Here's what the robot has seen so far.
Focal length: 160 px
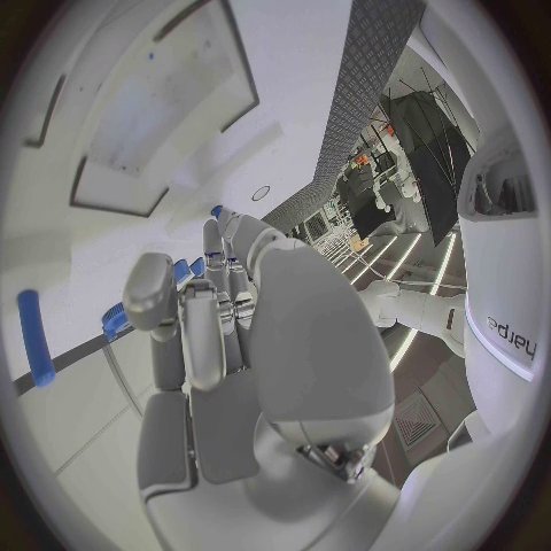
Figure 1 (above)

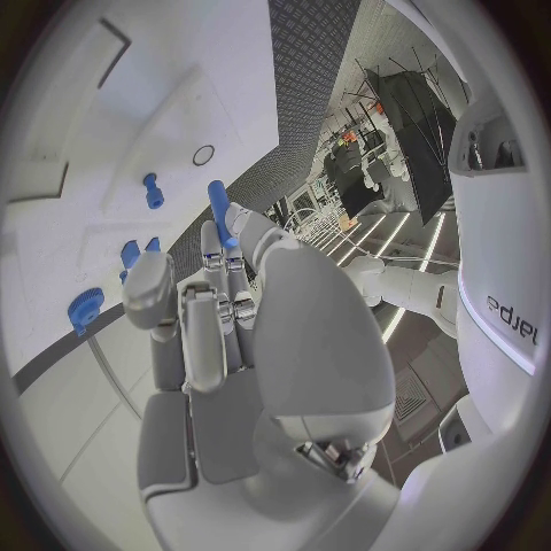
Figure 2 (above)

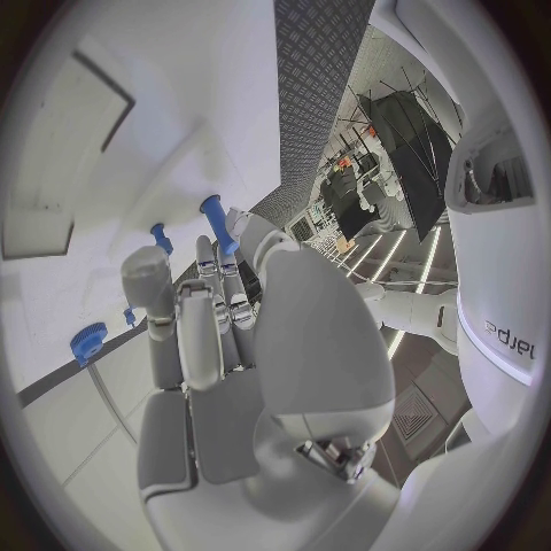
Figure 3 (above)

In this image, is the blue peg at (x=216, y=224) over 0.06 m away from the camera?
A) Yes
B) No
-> A
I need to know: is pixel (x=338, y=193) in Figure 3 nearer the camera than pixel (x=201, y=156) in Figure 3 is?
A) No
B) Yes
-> A
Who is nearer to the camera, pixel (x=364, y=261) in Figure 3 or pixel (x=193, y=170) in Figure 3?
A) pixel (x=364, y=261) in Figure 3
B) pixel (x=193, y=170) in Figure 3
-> B
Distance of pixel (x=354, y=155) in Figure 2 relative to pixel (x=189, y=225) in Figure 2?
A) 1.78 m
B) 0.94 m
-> A
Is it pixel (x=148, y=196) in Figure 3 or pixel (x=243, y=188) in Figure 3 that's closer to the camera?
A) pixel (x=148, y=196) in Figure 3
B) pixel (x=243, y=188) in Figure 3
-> A
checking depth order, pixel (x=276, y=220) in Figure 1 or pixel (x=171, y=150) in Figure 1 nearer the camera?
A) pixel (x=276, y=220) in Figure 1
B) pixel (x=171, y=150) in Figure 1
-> B
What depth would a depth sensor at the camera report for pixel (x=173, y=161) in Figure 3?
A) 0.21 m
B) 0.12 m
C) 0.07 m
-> C
